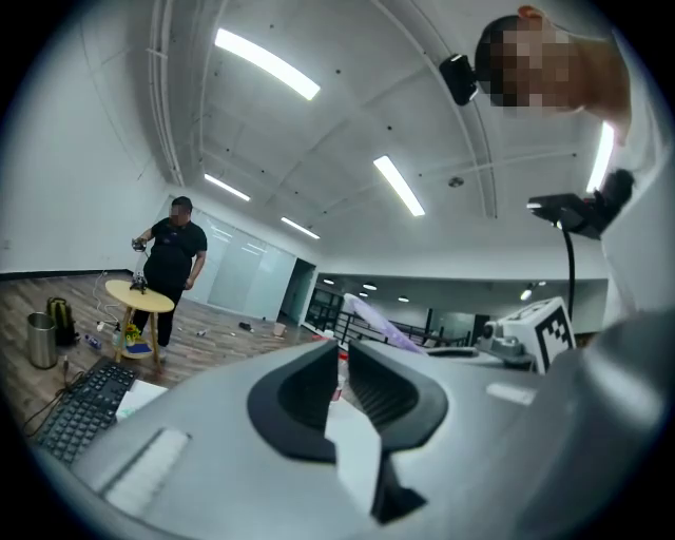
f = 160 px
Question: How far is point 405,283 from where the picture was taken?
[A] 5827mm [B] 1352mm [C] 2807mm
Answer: A

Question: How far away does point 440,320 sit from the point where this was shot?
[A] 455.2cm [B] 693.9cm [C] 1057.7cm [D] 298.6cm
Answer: B

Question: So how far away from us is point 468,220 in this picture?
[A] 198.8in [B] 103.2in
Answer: B

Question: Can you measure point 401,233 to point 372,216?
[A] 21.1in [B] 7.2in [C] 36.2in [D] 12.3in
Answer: C

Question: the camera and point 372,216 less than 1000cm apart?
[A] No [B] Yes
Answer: B

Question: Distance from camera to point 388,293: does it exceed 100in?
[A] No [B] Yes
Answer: B

